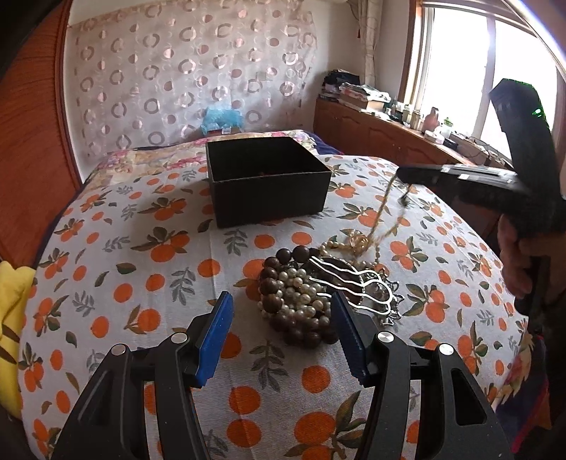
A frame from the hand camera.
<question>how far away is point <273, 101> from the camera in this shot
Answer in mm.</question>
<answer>Approximately 1784 mm.</answer>
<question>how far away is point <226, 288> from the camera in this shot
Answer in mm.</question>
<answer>Approximately 175 mm.</answer>
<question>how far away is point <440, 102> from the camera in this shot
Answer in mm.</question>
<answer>Approximately 1214 mm.</answer>
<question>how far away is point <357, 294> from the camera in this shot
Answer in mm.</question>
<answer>Approximately 172 mm.</answer>
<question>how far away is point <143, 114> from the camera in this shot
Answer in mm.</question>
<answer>Approximately 1380 mm.</answer>
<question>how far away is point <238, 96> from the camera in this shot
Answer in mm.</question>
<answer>Approximately 1666 mm.</answer>
